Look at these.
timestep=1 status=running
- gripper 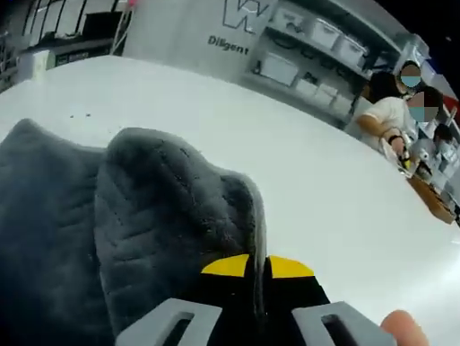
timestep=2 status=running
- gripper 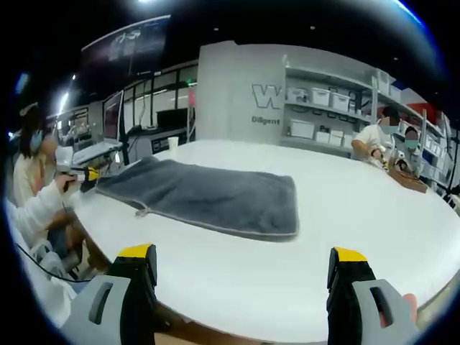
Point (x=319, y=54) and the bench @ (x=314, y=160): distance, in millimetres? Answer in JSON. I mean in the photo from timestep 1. {"estimate_mm": 2316}
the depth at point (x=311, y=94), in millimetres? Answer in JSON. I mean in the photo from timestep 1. {"estimate_mm": 1897}
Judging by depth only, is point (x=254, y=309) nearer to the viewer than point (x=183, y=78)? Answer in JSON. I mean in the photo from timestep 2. {"estimate": true}
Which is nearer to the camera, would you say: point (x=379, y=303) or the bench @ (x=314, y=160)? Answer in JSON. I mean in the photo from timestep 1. {"estimate": "point (x=379, y=303)"}
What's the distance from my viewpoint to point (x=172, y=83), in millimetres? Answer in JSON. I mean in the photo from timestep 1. {"estimate_mm": 494}
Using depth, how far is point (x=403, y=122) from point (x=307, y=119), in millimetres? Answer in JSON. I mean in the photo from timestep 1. {"estimate_mm": 809}
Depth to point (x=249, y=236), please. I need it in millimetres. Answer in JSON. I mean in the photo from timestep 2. {"estimate_mm": 281}
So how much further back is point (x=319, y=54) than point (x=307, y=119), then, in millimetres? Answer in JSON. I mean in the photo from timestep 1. {"estimate_mm": 1195}
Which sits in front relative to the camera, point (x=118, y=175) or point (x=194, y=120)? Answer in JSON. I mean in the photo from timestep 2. {"estimate": "point (x=118, y=175)"}
